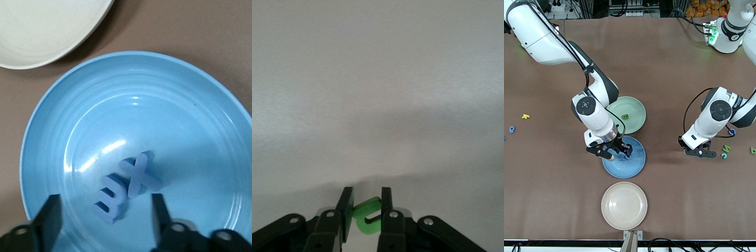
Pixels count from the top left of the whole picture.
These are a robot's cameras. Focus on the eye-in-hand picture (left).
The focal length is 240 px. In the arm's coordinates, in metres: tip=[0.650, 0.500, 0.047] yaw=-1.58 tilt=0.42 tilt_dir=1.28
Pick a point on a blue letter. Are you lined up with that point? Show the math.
Blue letter: at (111, 199)
Spot straight below the gripper: (124, 190)
Gap right in the image ≈ -0.011 m
Gap up in the image ≈ -0.009 m
Image right, in the arm's axes = (cos(yaw), sin(yaw)) = (cos(-1.58), sin(-1.58)) = (-0.009, -1.000)
Image up, in the arm's axes = (-sin(yaw), cos(yaw)) = (1.000, -0.009)
Move = gap right × image right + gap up × image up = -0.011 × (-0.009, -1.000) + (-0.009) × (1.000, -0.009) = (-0.009, 0.011) m
Target = tip + move = (0.650, 0.500) + (-0.009, 0.011) = (0.641, 0.511) m
Length of the move = √((-0.009)² + 0.011²) = 0.014 m
Lined up (within 0.02 m)? 0.014 < 0.02, so yes
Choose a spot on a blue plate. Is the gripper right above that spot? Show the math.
Blue plate: at (196, 120)
Spot straight below the gripper: (124, 190)
Gap right in the image ≈ 0.057 m
Gap up in the image ≈ 0.055 m
Image right, in the arm's axes = (cos(yaw), sin(yaw)) = (cos(-1.58), sin(-1.58)) = (-0.009, -1.000)
Image up, in the arm's axes = (-sin(yaw), cos(yaw)) = (1.000, -0.009)
Move = gap right × image right + gap up × image up = 0.057 × (-0.009, -1.000) + 0.055 × (1.000, -0.009) = (0.054, -0.057) m
Target = tip + move = (0.650, 0.500) + (0.054, -0.057) = (0.704, 0.443) m
Length of the move = √(0.054² + (-0.057)²) = 0.079 m
Lined up (within 0.02 m)? 0.079 ≥ 0.02, so no
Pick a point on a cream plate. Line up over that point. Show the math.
Cream plate: at (32, 8)
Spot straight below the gripper: (124, 190)
Gap right in the image ≈ -0.092 m
Gap up in the image ≈ 0.163 m
Image right, in the arm's axes = (cos(yaw), sin(yaw)) = (cos(-1.58), sin(-1.58)) = (-0.009, -1.000)
Image up, in the arm's axes = (-sin(yaw), cos(yaw)) = (1.000, -0.009)
Move = gap right × image right + gap up × image up = -0.092 × (-0.009, -1.000) + 0.163 × (1.000, -0.009) = (0.164, 0.091) m
Target = tip + move = (0.650, 0.500) + (0.164, 0.091) = (0.814, 0.591) m
Length of the move = √(0.164² + 0.091²) = 0.188 m
Lined up before the move (within 0.02 m)? 0.188 ≥ 0.02, so no
